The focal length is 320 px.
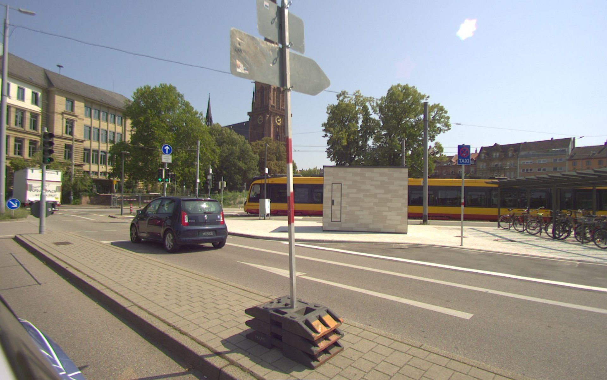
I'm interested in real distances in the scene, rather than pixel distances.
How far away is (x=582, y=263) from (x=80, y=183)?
5606 cm

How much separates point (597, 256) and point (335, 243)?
746 cm

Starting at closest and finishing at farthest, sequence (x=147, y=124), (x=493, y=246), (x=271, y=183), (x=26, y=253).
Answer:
(x=26, y=253) → (x=493, y=246) → (x=271, y=183) → (x=147, y=124)

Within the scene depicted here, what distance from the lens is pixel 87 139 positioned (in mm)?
61730

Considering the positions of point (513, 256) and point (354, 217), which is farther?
point (354, 217)

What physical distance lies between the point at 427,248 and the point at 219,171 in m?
58.4

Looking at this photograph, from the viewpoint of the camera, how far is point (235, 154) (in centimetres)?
6193

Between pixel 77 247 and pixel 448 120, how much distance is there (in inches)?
2085

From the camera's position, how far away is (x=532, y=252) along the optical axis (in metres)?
9.35

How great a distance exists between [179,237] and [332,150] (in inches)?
1860

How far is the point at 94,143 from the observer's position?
206 ft

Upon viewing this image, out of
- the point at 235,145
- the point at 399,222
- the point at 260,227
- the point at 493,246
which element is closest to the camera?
the point at 493,246

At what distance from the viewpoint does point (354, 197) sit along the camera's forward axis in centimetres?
1391

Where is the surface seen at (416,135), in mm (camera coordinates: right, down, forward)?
(18643, -8257, 49926)

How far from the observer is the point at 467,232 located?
15500 millimetres

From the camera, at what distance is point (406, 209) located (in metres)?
13.6

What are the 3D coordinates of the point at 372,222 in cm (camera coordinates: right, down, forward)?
(323, 143, 1377)

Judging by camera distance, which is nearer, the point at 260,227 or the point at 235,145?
the point at 260,227

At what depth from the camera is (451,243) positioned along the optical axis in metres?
11.2

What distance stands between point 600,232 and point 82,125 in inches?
2839

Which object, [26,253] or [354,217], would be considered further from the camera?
[354,217]

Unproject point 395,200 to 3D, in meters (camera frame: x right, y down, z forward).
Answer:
(4.19, 0.51, 13.68)

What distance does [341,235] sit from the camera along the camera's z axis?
1319 cm
